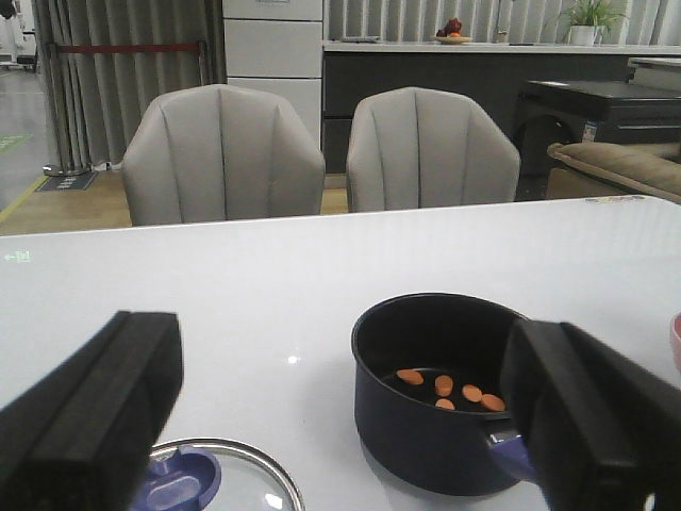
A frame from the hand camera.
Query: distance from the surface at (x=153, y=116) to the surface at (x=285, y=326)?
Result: 86.2 centimetres
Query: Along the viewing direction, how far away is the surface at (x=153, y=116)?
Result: 127.0 centimetres
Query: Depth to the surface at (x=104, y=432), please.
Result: 7.3 centimetres
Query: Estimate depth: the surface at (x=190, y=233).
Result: 85.3 centimetres
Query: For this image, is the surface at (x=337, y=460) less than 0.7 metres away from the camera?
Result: yes
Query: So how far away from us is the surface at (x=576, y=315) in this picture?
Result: 64.9 centimetres
